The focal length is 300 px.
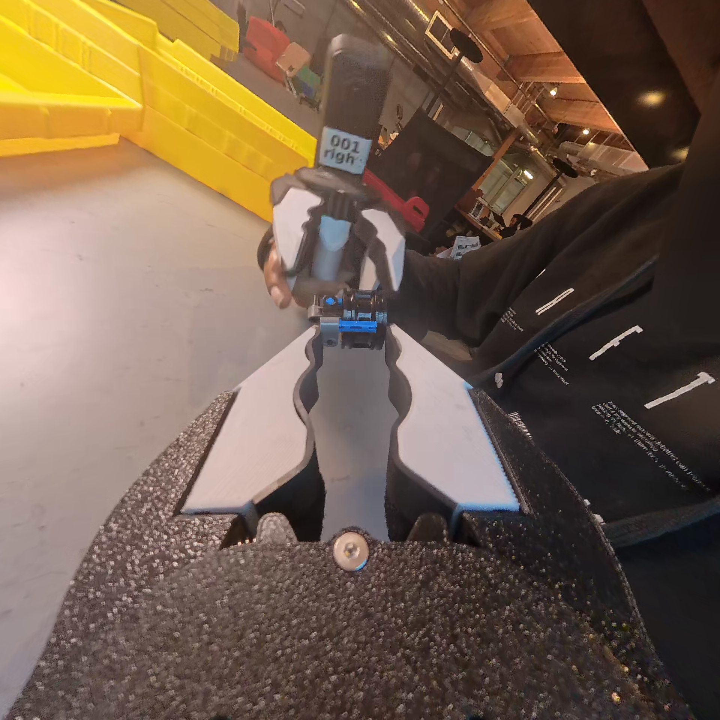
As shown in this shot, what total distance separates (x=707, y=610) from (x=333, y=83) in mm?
366

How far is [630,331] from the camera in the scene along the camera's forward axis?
0.216 metres

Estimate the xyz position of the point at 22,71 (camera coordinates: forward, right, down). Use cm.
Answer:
(31.0, -34.6, -29.6)

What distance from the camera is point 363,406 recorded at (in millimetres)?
274

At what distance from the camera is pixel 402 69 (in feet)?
15.437

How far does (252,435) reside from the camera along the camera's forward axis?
7.9 cm

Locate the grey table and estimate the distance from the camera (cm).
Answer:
[117, 311], 20.2 cm

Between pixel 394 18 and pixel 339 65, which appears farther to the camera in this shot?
pixel 394 18

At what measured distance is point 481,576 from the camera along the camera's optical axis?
0.049 m

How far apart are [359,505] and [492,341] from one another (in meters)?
0.221

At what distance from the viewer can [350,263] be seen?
0.272 metres

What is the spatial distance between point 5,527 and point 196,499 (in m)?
0.115

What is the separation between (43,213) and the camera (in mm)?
225

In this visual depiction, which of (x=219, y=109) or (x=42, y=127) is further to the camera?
(x=219, y=109)

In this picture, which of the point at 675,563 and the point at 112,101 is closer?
the point at 675,563

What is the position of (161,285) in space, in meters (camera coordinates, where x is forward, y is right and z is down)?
(0.240, -0.158, -0.059)

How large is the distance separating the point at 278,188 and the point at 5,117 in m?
0.194

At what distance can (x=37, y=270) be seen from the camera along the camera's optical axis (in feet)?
0.627
